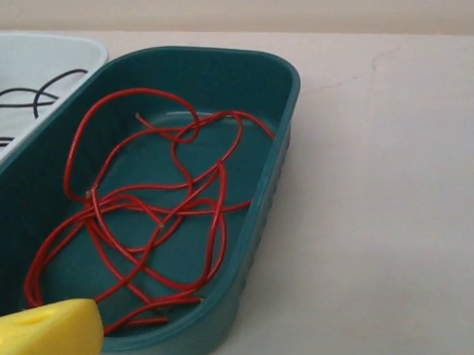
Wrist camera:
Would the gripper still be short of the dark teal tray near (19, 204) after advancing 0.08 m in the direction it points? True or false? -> True.
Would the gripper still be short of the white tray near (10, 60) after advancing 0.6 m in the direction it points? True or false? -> False.
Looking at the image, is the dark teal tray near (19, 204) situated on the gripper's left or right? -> Left.
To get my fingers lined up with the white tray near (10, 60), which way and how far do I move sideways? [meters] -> 0.273 m left.
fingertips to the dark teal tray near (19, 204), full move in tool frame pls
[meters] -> 0.171 m left, 0.049 m down, 0.140 m forward.
